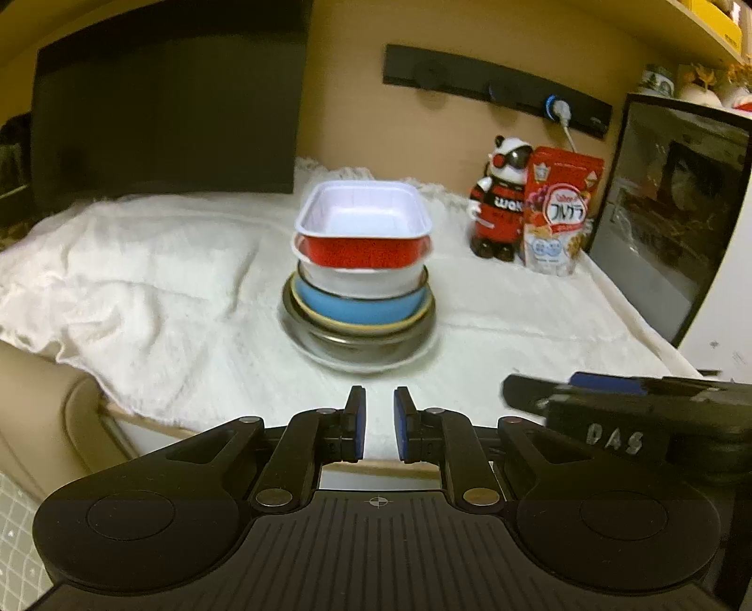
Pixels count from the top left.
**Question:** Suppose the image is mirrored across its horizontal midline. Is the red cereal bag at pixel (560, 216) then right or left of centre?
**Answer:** right

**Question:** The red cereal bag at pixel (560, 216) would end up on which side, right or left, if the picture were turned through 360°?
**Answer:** right

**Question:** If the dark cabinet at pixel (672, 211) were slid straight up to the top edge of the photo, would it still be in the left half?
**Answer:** no

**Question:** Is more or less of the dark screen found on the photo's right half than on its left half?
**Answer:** less

